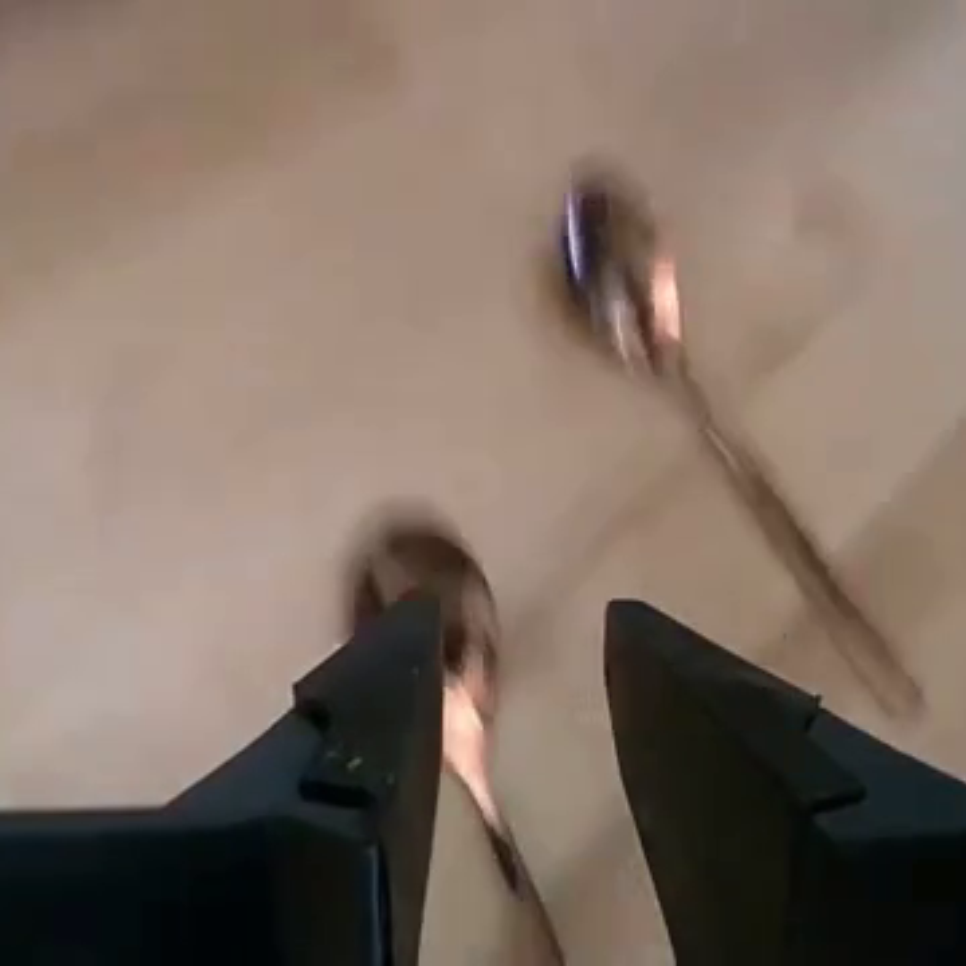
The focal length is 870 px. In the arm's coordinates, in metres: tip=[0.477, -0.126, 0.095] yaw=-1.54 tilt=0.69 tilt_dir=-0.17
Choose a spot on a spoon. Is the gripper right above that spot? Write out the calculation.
Spoon: pixel (621, 272)
Going straight down, the gripper lands at: (424, 707)
Gap right in the picture ≈ 0.054 m
Gap up in the picture ≈ 0.118 m
Picture right, in the arm's axes = (cos(yaw), sin(yaw)) = (cos(-1.54), sin(-1.54)) = (0.031, -1.000)
Picture up, in the arm's axes = (-sin(yaw), cos(yaw)) = (1.000, 0.031)
Move = gap right * picture right + gap up * picture up = 0.054 * (0.031, -1.000) + 0.118 * (1.000, 0.031) = (0.120, -0.050) m
Target = tip + move = (0.477, -0.126) + (0.120, -0.050) = (0.597, -0.176) m
Length of the move = sqrt(0.120^2 + (-0.050)^2) = 0.130 m
Lined up (within 0.02 m)? 0.130 >= 0.02, so no
